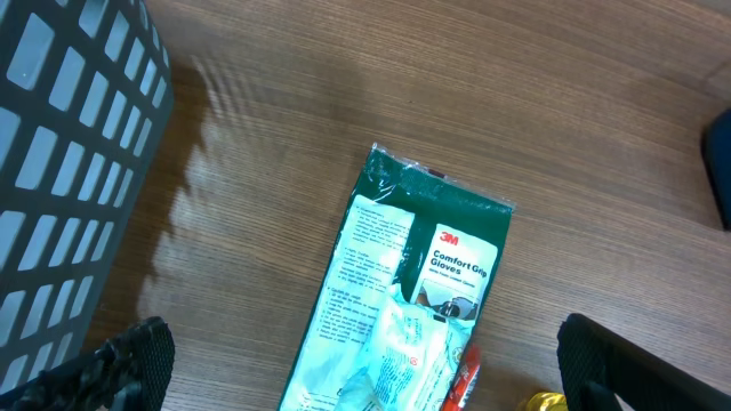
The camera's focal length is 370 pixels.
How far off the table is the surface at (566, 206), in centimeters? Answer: 0.0 cm
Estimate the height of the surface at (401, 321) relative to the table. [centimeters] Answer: 4.5 cm
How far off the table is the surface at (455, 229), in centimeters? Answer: 1.5 cm
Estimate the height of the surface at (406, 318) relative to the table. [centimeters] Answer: 4.6 cm
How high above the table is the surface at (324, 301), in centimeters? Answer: 1.6 cm
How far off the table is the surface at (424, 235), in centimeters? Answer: 1.7 cm
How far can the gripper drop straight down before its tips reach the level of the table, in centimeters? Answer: 21.1 cm
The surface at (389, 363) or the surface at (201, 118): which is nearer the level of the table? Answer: The surface at (201, 118)
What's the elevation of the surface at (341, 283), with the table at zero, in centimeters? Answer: 1.5 cm
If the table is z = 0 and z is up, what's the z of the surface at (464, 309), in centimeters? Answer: 1.6 cm
